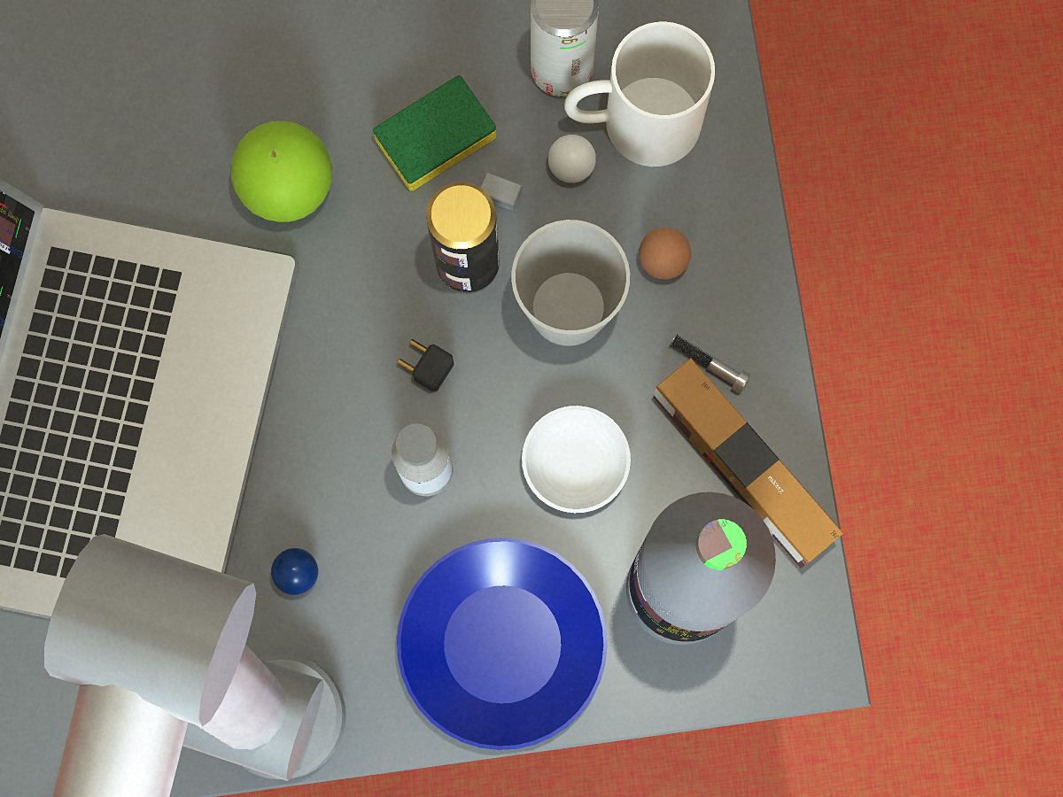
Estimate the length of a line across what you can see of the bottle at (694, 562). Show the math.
Physical size ≈ 8.5 cm
Edge pixels: (661, 513), (733, 620)
Size in pixels = √((733 - 661)² + (620 - 513)²) = 129 px
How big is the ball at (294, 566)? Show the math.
Physical size ≈ 3.6 cm
Edge pixels: (294, 548), (294, 594)
Size in pixels = 594 - 548 = 46 px
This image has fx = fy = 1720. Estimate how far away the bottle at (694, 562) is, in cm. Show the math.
Depth = focal length × physical size / size in pixels = 1720 × 8.5 / 129 = 113.3 cm
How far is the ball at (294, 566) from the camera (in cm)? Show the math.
Depth = focal length × physical size / size in pixels = 1720 × 3.6 / 46 = 134.6 cm
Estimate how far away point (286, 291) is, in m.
1.414
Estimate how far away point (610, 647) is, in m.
1.367
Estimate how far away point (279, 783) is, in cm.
134.6
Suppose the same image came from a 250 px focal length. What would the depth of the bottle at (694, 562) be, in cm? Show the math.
Depth = focal length × physical size / size in pixels = 250 × 8.5 / 129 = 16.5 cm
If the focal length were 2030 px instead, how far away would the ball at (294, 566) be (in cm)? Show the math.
Depth = focal length × physical size / size in pixels = 2030 × 3.6 / 46 = 158.9 cm
